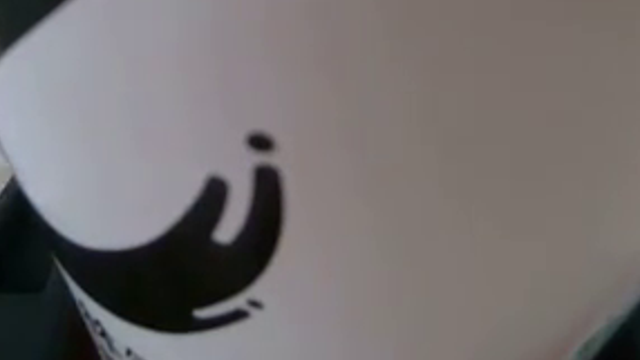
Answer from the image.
Looking through the camera, the point at <79, 153> is about 6 cm away.
Looking through the camera, the point at <155, 334> is about 7 cm away.
Looking through the camera, the point at <238, 65> is about 5 cm away.
